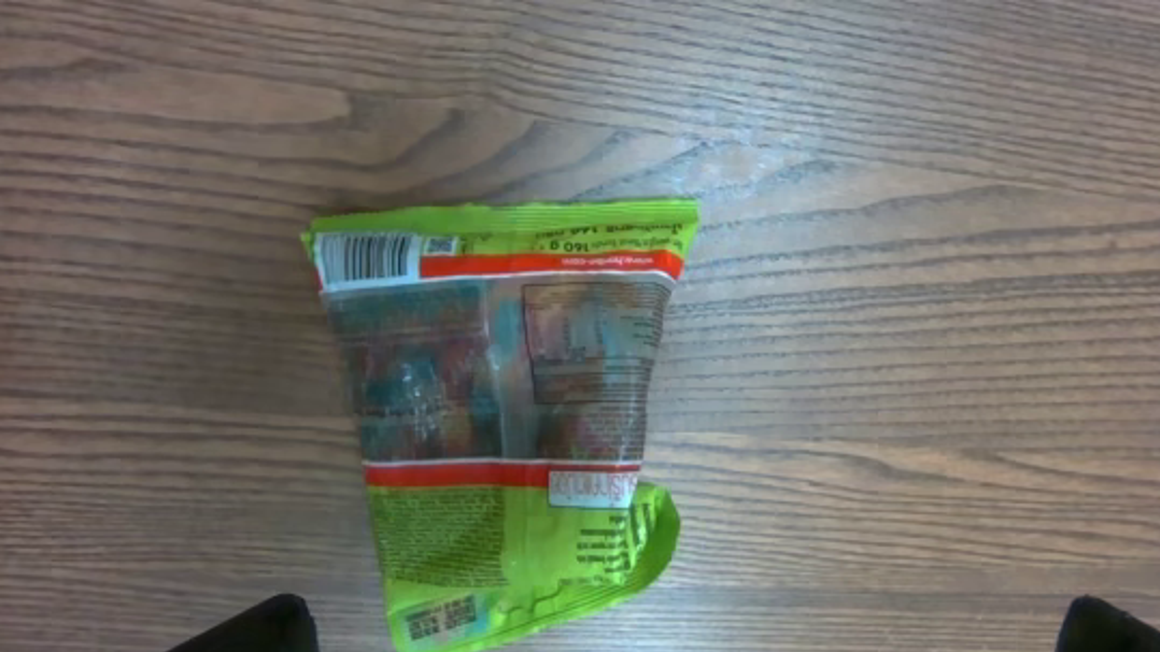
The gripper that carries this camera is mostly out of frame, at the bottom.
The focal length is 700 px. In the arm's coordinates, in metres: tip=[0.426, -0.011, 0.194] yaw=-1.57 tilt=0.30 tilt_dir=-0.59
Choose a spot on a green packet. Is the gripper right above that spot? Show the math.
Green packet: pixel (496, 302)
Where the gripper would land: (597, 398)
Offset right in the picture: about -0.033 m
Offset up in the picture: about 0.032 m
Picture right, in the arm's axes = (cos(yaw), sin(yaw)) = (cos(-1.57), sin(-1.57)) = (0.001, -1.000)
Picture up, in the arm's axes = (-sin(yaw), cos(yaw)) = (1.000, 0.001)
Move = offset right * picture right + offset up * picture up = -0.033 * (0.001, -1.000) + 0.032 * (1.000, 0.001) = (0.032, 0.033) m
New position = tip + move = (0.426, -0.011) + (0.032, 0.033) = (0.458, 0.022) m
Length of the move = sqrt(0.032^2 + 0.033^2) = 0.046 m
Lined up (within 0.02 m)? 0.046 >= 0.02, so no
